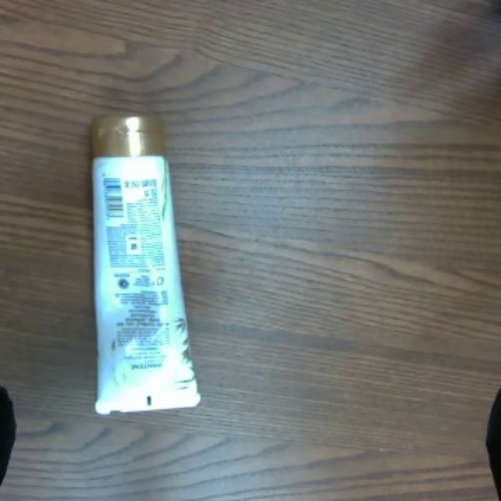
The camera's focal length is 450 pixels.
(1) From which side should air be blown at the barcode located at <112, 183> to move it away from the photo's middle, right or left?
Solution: right
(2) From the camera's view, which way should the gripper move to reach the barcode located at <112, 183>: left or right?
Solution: left
